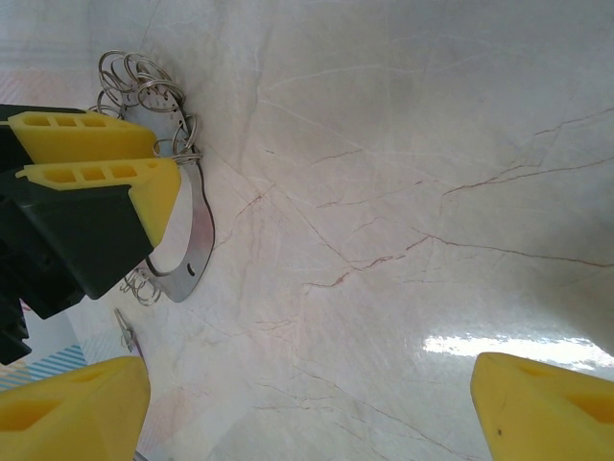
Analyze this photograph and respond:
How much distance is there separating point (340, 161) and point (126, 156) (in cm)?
12.2

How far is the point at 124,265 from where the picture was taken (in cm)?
16.7

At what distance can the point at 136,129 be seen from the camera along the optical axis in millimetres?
194

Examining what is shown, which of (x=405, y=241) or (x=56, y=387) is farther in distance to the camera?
(x=405, y=241)

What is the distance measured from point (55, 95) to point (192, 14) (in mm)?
249

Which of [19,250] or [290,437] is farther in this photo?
[290,437]

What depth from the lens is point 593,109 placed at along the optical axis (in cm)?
8.2

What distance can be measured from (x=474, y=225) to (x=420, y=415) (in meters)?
0.08

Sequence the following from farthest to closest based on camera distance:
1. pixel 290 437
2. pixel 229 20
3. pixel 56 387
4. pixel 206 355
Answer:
pixel 206 355
pixel 290 437
pixel 229 20
pixel 56 387

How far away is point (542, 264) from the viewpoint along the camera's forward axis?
99 millimetres

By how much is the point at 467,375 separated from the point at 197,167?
15.9cm

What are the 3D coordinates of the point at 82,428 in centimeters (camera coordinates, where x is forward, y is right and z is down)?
(6.8, -4.0, 3.6)

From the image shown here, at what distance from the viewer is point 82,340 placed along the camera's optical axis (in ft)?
2.00

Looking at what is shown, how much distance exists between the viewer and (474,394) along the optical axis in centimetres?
9.3

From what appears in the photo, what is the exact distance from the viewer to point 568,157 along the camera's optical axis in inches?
3.46

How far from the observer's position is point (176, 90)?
197 mm

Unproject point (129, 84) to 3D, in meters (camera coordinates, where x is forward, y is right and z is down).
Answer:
(0.231, -0.107, -0.091)

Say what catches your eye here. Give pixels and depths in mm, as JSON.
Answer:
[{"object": "tiny key", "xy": [126, 331], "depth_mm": 390}, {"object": "table", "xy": [317, 221], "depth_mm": 153}]
